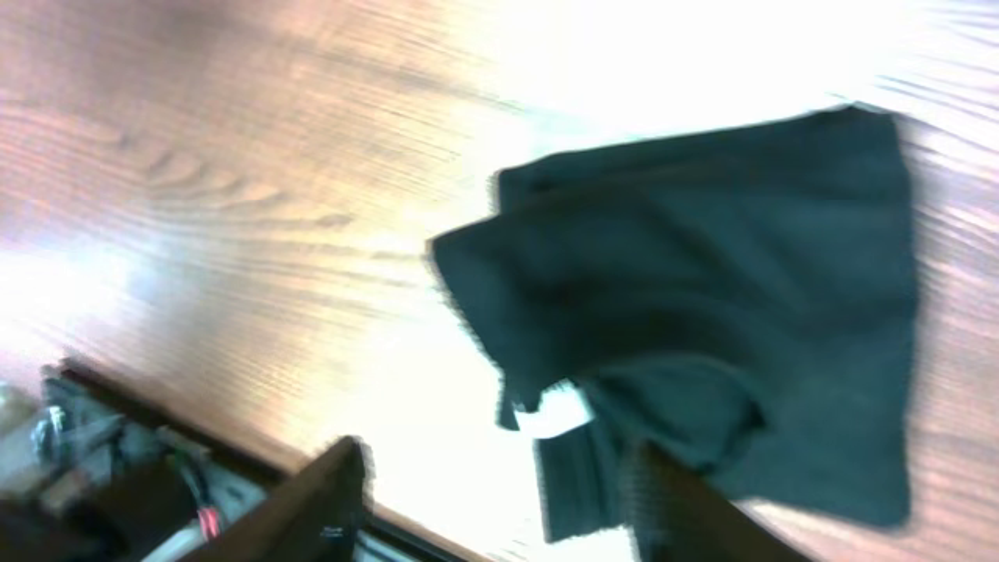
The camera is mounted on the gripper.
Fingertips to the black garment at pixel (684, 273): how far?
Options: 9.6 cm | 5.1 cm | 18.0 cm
18.0 cm

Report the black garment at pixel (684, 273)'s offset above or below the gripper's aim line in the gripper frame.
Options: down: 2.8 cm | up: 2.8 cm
down: 2.8 cm

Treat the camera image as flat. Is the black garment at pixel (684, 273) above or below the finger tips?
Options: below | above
above

